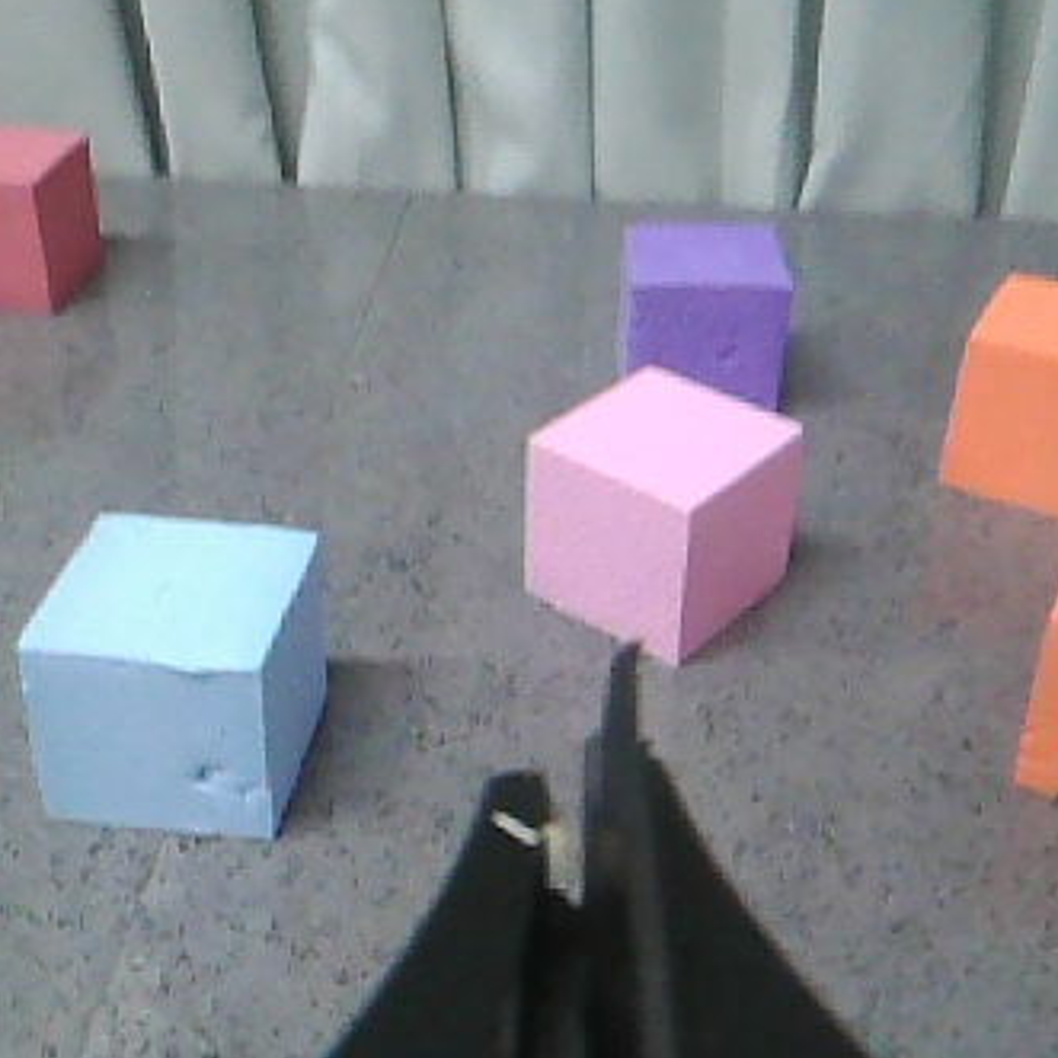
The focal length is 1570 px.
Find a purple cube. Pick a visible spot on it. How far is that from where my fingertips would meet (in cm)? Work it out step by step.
Where the fingertips would meet: pixel (590, 890), depth ≈ 11.7 cm
Purple cube: pixel (704, 286), depth ≈ 57.1 cm
Forward = object depth - fingertip depth = 57.1 - 11.7 = 45.4 cm
Right of the fingertips ≈ 5.3 cm
Down from the fingertips ≈ -9.5 cm
Straight-line distance = √(forward² + right² + down²) = √(45.4² + 5.3² + (-9.5)²) = 46.7 cm
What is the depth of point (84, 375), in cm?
61.7
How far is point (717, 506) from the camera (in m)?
0.456
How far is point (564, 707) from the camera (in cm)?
45.7
